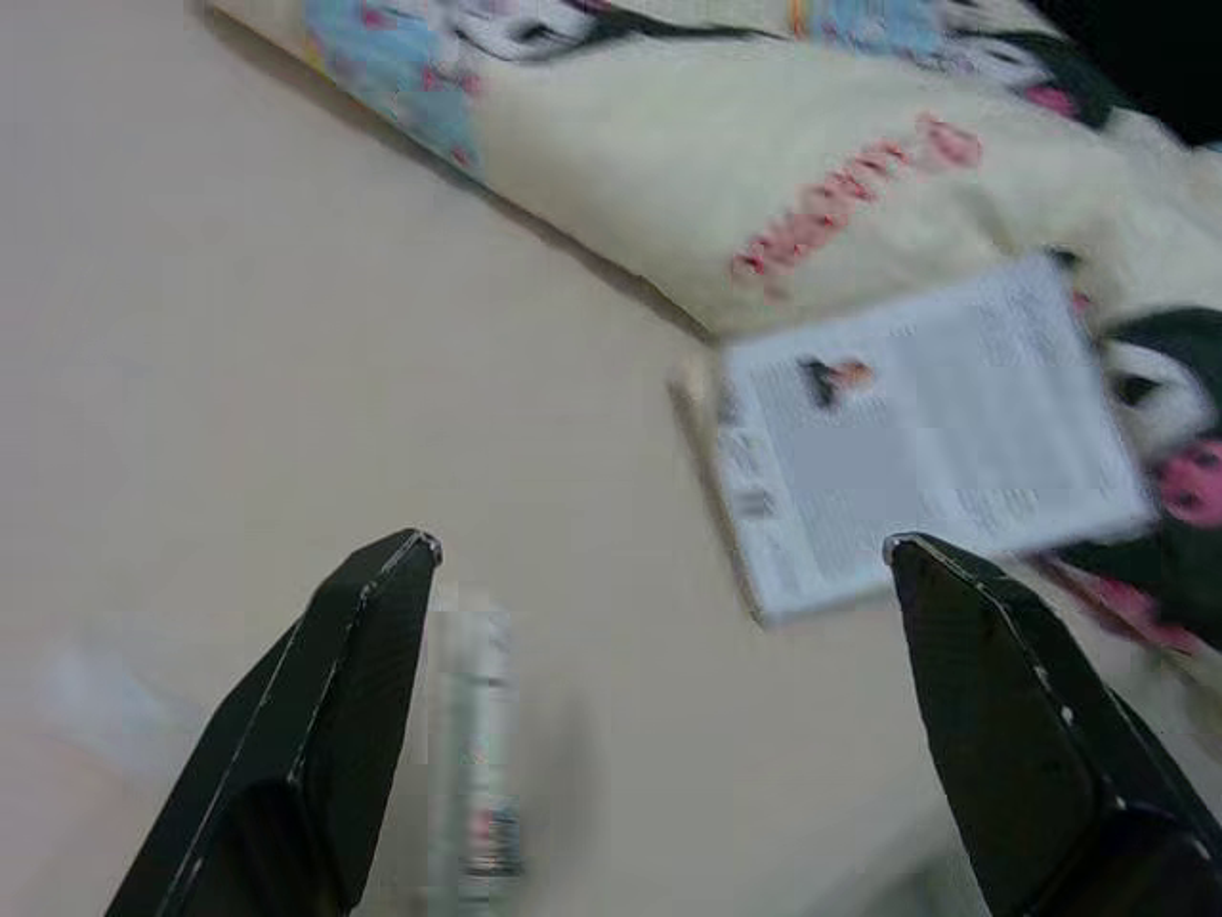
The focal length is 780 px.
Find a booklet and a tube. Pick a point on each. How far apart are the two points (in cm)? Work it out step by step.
Booklet: at (917, 461), depth ≈ 39.4 cm
Tube: at (480, 767), depth ≈ 32.8 cm
Offset in the image plane ≈ 24.7 cm
Depth offset = 39.4 − 32.8 = 6.6 cm
Distance = √(offset in the image plane² + depth offset²) = √(24.7² + 6.6²) = 25.6 cm
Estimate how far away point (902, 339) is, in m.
0.41
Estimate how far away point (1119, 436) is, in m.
0.38
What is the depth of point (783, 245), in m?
0.42
